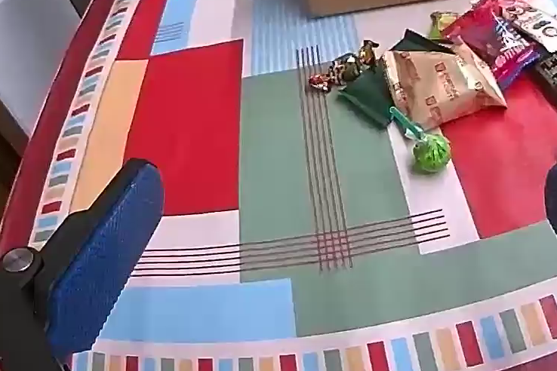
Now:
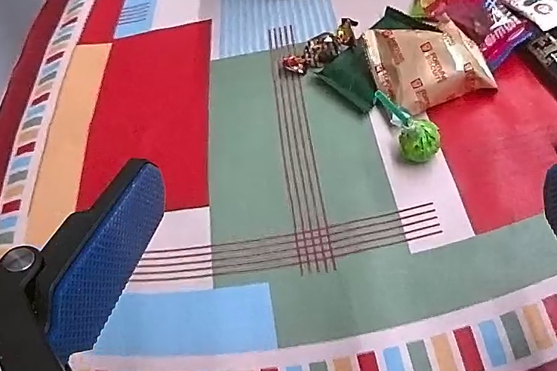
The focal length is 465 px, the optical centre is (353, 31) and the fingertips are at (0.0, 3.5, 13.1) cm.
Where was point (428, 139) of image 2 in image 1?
[439, 151]
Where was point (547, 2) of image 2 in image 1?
[555, 25]
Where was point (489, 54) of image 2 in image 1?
[499, 74]
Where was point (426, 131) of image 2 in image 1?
[438, 144]
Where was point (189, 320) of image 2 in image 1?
[217, 311]
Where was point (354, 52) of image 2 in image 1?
[375, 71]
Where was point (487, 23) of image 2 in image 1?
[497, 46]
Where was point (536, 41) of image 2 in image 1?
[544, 62]
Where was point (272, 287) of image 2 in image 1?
[293, 282]
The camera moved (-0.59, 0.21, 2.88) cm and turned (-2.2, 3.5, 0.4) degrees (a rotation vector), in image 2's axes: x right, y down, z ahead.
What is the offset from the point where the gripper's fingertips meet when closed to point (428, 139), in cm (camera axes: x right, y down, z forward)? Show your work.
Match in image 1: (439, 151)
Lens distortion: too large to triangulate
Estimated depth ≈ 26.6 cm
Right of the camera ≈ 4.4 cm
Down from the camera ≈ 6.4 cm
From the fingertips = (right, down, depth) - fingertips = (4.4, 6.4, 26.6) - (0.0, 3.5, 13.1) = (4.4, 2.9, 13.5) cm
Between the fingers? no
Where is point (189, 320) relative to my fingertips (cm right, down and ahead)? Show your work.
Match in image 1: (217, 311)
Lens distortion: too large to triangulate
Estimated depth ≈ 20.4 cm
Right of the camera ≈ -8.9 cm
Down from the camera ≈ 15.6 cm
From the fingertips = (right, down, depth) - fingertips = (-8.9, 15.6, 20.4) - (0.0, 3.5, 13.1) = (-8.9, 12.1, 7.3) cm
Between the fingers? no
